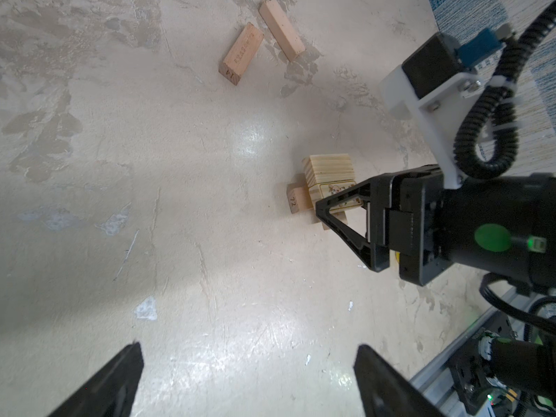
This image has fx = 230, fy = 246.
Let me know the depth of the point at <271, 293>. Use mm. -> 243 mm
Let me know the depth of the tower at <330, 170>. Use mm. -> 257 mm
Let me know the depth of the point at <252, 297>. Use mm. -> 231 mm
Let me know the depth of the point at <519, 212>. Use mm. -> 143 mm
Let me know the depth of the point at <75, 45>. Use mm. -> 181 mm
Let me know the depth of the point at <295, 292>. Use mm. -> 259 mm
